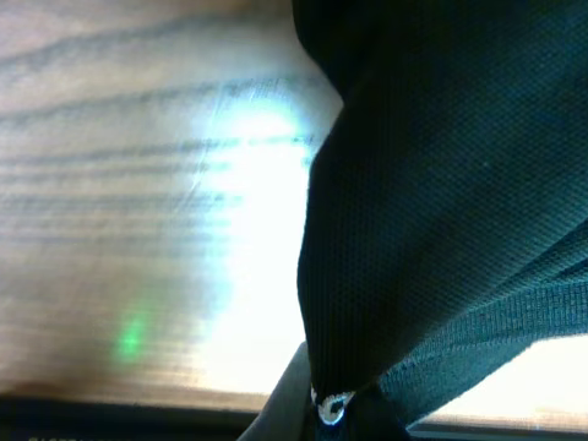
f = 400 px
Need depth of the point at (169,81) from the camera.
3.8 in
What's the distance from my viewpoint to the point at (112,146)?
4.3 in
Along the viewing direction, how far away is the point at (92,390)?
7.9 in
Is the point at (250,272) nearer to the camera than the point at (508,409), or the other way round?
The point at (250,272)
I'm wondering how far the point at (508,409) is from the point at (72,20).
9.4 in
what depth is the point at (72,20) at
3.5 in
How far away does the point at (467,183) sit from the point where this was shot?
2.8 in
